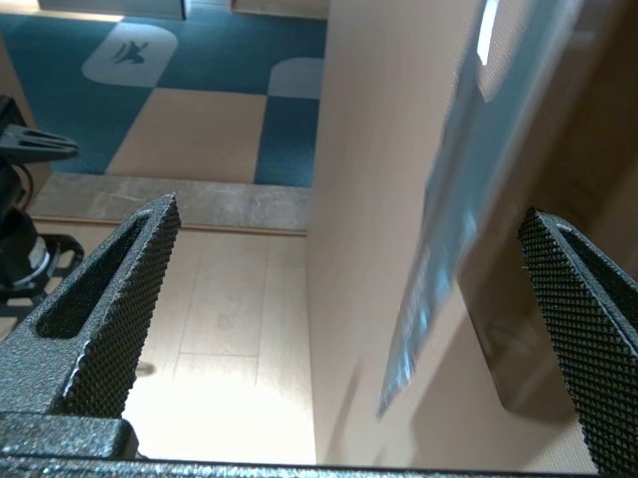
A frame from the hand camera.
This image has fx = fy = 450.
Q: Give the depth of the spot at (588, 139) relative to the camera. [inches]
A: Roughly 5.0 inches from the viewpoint.
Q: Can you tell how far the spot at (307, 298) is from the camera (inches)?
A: Roughly 48.8 inches.
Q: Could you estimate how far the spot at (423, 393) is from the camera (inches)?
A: That's 11.5 inches.
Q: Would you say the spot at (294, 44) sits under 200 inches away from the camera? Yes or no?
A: Yes.
